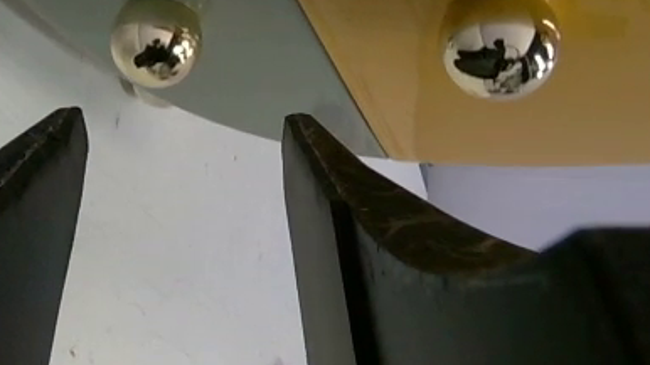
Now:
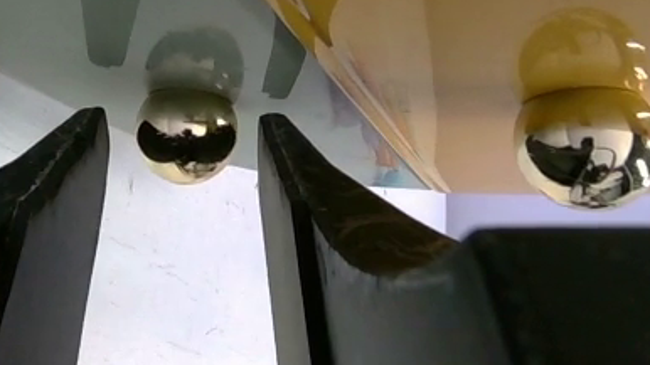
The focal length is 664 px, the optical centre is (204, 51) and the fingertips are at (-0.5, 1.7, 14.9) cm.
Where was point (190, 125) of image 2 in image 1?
[159, 32]
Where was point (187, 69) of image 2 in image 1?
out of view
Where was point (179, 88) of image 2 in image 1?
out of view
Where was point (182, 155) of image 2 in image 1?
[150, 59]
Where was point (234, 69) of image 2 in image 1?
out of view
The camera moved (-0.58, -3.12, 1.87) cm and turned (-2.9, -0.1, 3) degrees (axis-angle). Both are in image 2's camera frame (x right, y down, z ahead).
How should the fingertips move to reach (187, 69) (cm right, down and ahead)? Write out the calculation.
In image 1: out of view, so can't triangulate
Depth by eye ≈ 13.8 cm
Right of the camera = (x − centre x) × depth ÷ focal length = (187 − 204) × 13.8 ÷ 664 = -0.4 cm
Down from the camera = (y − centre y) × depth ÷ focal length = (69 − 51) × 13.8 ÷ 664 = 0.4 cm
From the fingertips = (right, down, depth) − fingertips = (-0.4, 0.4, 13.8) − (-0.5, 1.7, 14.9) = (0.1, -1.3, -1.1) cm
Would the fingertips close on that exact spot? maybe
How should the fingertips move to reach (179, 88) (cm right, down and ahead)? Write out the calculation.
In image 1: out of view, so can't triangulate
Depth by eye ≈ 14.7 cm
Right of the camera = (x − centre x) × depth ÷ focal length = (179 − 204) × 14.7 ÷ 664 = -0.6 cm
Down from the camera = (y − centre y) × depth ÷ focal length = (88 − 51) × 14.7 ÷ 664 = 0.8 cm
From the fingertips = (right, down, depth) − fingertips = (-0.6, 0.8, 14.7) − (-0.5, 1.7, 14.9) = (-0.1, -0.9, -0.2) cm
Would the fingertips close on that exact spot? maybe
